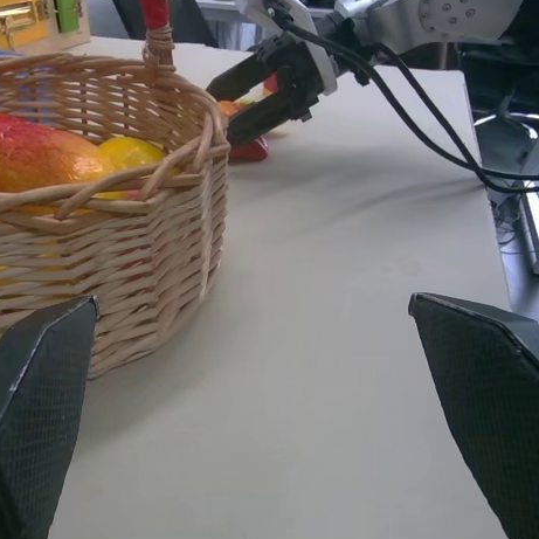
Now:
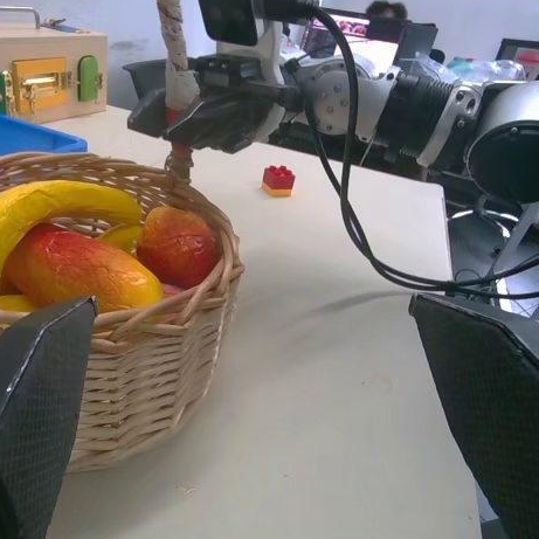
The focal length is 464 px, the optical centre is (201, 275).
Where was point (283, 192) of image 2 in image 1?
hidden
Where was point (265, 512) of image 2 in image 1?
[276, 406]
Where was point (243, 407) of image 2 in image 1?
[247, 306]
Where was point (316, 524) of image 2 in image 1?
[331, 413]
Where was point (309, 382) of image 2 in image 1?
[318, 277]
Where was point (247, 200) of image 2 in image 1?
hidden
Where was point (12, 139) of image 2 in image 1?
out of view
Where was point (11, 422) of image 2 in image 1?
on the gripper
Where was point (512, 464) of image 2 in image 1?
on the gripper
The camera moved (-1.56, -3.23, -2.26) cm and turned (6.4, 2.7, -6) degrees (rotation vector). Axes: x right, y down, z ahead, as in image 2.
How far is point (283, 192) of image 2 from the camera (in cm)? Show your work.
Match in image 1: hidden, so can't triangulate
Depth ≈ 61.8 cm
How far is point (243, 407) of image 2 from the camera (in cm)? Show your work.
Match in image 1: (247, 306)
Lens distortion: small
Without the rotation = (247, 306) rotated by (-6.4, -2.7, 6) degrees = (219, 362)
Shift in y = 362 − 407 = -45 px
Pixels from centre = 362 − 275 = 87 px
Depth = (focal length × move down − pixels from centre × move ahead) / shift = (464 × (-3.23) − 87 × (-2.26)) / (-45) = (-1498.72 − (-196.62)) / (-45) = -1302.1 / (-45) = 28.9 cm
